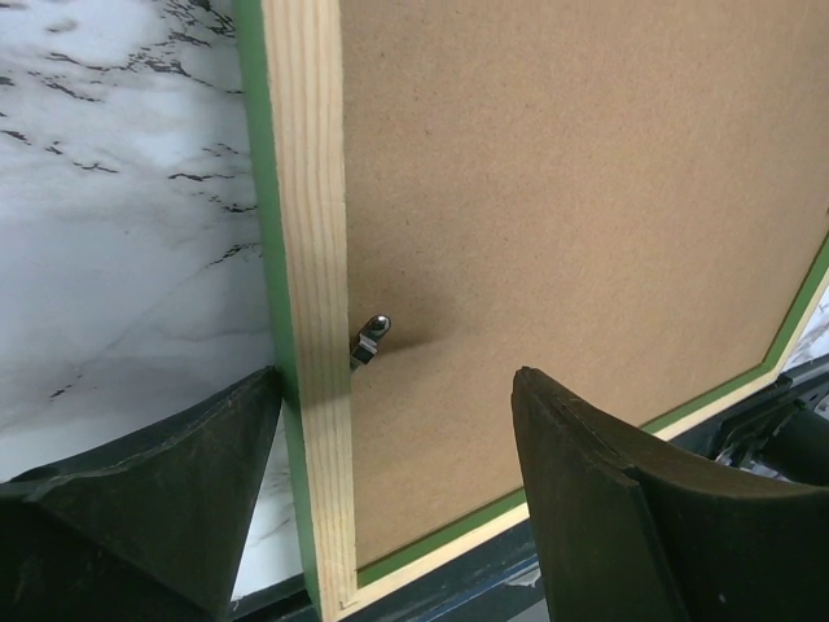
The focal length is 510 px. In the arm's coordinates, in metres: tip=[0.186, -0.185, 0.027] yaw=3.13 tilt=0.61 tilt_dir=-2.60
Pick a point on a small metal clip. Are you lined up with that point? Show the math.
Small metal clip: pixel (364, 346)
Where the gripper would land, going straight down: (377, 359)
Error right in the image ≈ -0.005 m
Error up in the image ≈ 0.010 m
Image right, in the arm's axes = (cos(yaw), sin(yaw)) = (cos(3.13), sin(3.13)) = (-1.000, 0.012)
Image up, in the arm's axes = (-sin(yaw), cos(yaw)) = (-0.012, -1.000)
Move = error right × image right + error up × image up = -0.005 × (-1.000, 0.012) + 0.010 × (-0.012, -1.000) = (0.005, -0.010) m
New position = tip + move = (0.186, -0.185) + (0.005, -0.010) = (0.191, -0.195) m
Length of the move = √(0.005² + (-0.010)²) = 0.011 m
Lined up (within 0.02 m)? 0.011 < 0.02, so yes
